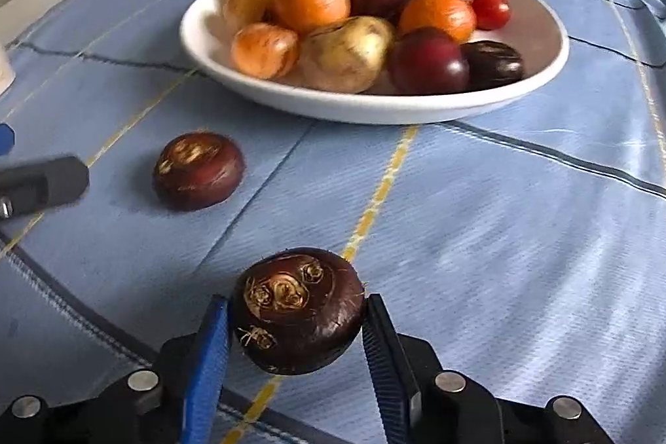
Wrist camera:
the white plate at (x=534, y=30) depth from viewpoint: 22.4 cm
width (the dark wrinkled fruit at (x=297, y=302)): 4.0 cm
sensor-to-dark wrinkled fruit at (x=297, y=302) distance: 11.1 cm
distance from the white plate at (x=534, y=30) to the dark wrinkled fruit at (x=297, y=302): 24.6 cm
